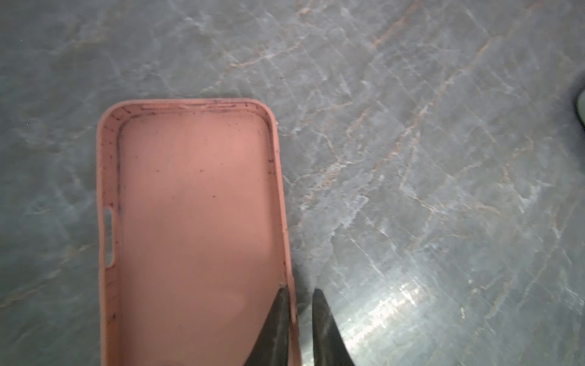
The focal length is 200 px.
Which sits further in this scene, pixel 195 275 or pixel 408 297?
pixel 408 297

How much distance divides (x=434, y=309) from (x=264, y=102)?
0.14m

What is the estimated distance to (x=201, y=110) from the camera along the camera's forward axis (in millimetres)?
99

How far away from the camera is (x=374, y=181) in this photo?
115mm

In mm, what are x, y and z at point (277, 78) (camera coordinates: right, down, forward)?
(-12, -51, 110)

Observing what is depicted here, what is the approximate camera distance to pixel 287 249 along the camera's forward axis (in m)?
0.10

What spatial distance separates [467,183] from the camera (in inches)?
4.98

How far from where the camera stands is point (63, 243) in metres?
0.09

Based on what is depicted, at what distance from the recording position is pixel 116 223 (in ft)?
0.29

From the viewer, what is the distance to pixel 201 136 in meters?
0.10

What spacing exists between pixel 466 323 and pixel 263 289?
0.12m

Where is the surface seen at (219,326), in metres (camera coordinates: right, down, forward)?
(-0.036, 0.061, 0.092)

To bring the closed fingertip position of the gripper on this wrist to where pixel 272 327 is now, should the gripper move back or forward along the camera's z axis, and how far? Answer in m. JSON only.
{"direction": "back", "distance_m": 0.025}

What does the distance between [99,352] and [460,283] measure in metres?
0.18

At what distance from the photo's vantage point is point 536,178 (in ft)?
0.45

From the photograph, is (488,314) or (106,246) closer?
(106,246)

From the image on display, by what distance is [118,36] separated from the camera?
0.318 ft

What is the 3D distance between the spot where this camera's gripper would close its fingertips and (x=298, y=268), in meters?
0.01

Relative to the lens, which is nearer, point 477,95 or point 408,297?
point 408,297

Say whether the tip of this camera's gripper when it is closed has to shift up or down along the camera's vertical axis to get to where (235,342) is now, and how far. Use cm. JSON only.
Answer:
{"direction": "down", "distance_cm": 1.7}

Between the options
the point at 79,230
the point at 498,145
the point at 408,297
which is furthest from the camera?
the point at 498,145

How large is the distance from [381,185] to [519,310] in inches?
4.57

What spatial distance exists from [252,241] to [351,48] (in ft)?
0.38

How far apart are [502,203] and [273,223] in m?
0.14

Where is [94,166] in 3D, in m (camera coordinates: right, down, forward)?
(-0.091, -0.006, 0.090)

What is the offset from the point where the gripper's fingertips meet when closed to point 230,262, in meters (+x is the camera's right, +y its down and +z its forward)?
(-0.031, -0.016, 0.000)

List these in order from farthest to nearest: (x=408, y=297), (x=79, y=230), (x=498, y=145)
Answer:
(x=498, y=145), (x=408, y=297), (x=79, y=230)
